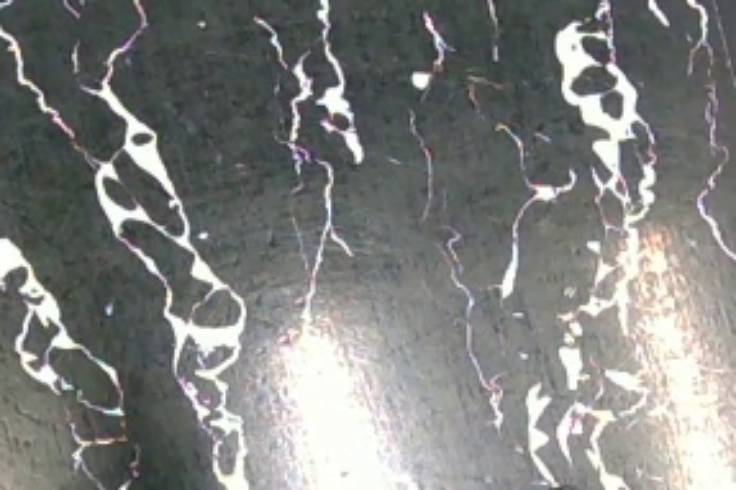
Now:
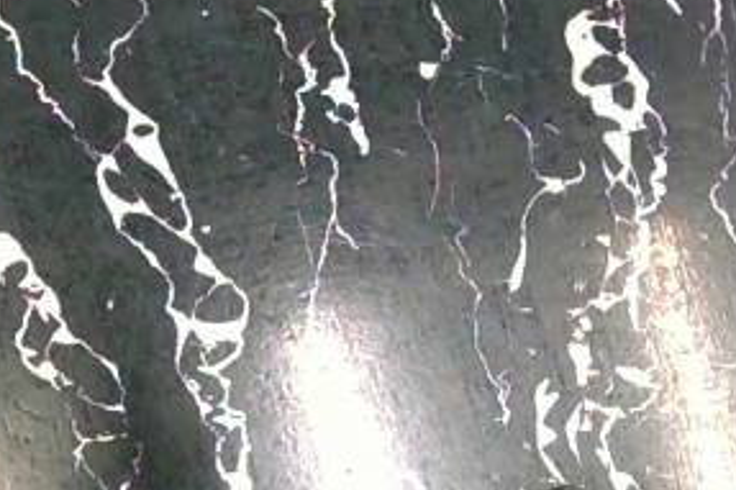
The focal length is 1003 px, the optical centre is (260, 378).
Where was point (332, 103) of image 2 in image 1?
[327, 113]
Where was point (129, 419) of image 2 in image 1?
[127, 422]
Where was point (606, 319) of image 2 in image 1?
[596, 324]
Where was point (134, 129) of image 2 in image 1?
[133, 138]
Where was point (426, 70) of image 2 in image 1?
[419, 80]
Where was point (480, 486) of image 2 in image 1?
[473, 488]
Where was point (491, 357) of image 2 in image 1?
[483, 362]
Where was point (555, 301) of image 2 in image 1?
[546, 306]
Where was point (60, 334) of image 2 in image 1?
[59, 339]
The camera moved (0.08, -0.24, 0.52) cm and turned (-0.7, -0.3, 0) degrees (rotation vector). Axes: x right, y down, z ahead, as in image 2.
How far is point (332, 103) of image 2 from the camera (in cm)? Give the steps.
Same point in image 1: (327, 113)
Lens distortion: small
Without the rotation = (327, 113) rotated by (0.7, 0.3, 0) degrees = (333, 100)
Parallax in y = 100 - 103 = -3 px, too small to triangulate
Estimated depth: about 33.0 cm
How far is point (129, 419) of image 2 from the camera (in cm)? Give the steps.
Same point in image 1: (127, 422)
Lens distortion: small
Without the rotation = (127, 422) rotated by (0.7, 0.3, 0) degrees = (132, 410)
Parallax in y = 410 - 419 = -9 px, too small to triangulate
Estimated depth: about 32.3 cm
